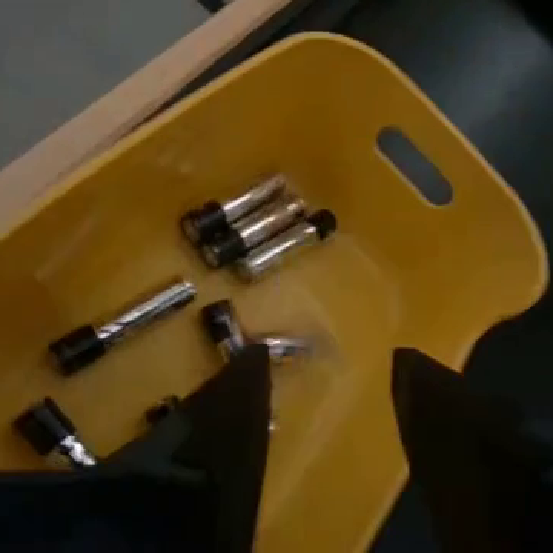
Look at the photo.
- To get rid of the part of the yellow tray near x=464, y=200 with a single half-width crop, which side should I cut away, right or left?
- Right.
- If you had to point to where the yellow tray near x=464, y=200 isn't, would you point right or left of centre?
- Left.
